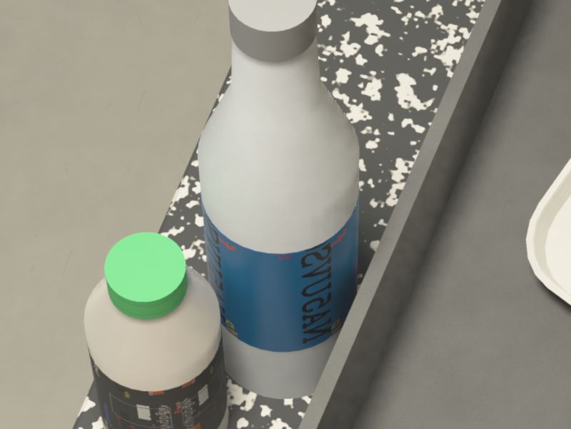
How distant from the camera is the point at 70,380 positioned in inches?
77.53

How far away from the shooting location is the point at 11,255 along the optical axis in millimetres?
2039

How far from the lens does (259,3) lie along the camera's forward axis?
2.468ft

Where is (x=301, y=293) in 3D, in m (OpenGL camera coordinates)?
(0.006, -0.030, -0.862)

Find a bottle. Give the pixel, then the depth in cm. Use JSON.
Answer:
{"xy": [155, 340], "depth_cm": 83.8}

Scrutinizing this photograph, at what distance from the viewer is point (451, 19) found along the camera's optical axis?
1037mm

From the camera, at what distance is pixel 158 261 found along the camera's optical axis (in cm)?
83.0

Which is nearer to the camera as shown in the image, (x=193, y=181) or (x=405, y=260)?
(x=405, y=260)

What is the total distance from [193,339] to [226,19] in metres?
1.355

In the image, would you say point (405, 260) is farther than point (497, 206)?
No

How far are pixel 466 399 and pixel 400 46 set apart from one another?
0.185m

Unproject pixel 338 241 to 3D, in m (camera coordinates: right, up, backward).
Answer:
(0.020, -0.010, -0.847)

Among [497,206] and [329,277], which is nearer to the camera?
[329,277]

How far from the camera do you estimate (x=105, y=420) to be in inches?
35.59

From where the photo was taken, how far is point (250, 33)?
0.750m

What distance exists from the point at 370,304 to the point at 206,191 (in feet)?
0.278

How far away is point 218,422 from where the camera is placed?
905mm

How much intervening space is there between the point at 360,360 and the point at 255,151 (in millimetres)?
127
